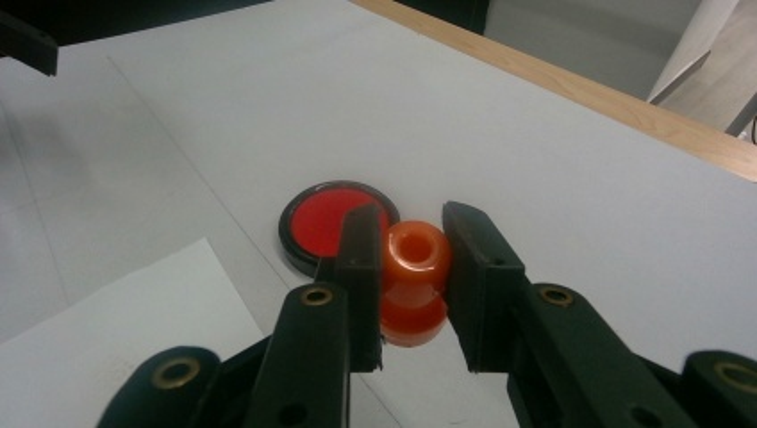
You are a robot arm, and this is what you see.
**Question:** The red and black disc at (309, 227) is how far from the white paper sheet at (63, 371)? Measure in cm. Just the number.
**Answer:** 12.9

